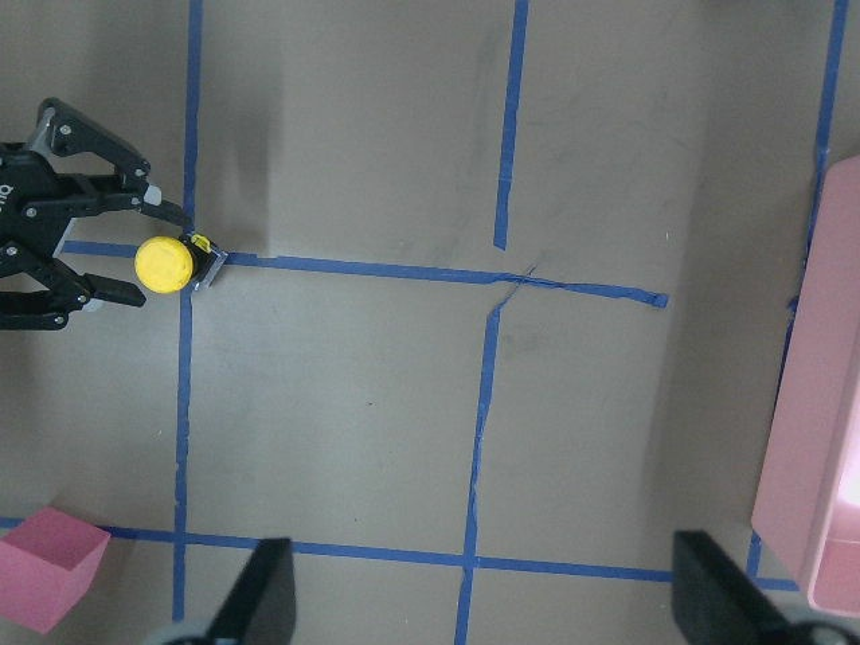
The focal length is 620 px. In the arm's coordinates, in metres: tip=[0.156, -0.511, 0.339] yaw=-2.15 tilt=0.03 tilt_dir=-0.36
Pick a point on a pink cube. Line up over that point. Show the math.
Pink cube: at (51, 554)
Going straight down, the gripper lands at: (454, 364)
Gap right in the picture ~ -0.308 m
Gap up in the picture ~ -0.133 m
Picture right, in the arm's axes = (cos(yaw), sin(yaw)) = (cos(-2.15), sin(-2.15)) = (-0.547, -0.837)
Picture up, in the arm's axes = (-sin(yaw), cos(yaw)) = (0.837, -0.547)
Move = gap right * picture right + gap up * picture up = -0.308 * (-0.547, -0.837) + (-0.133) * (0.837, -0.547) = (0.057, 0.331) m
Goal = tip + move = (0.156, -0.511) + (0.057, 0.331) = (0.213, -0.180) m
Length of the move = sqrt(0.057**2 + 0.331**2) = 0.336 m
Lined up already (within 0.02 m)? 0.336 >= 0.02, so no
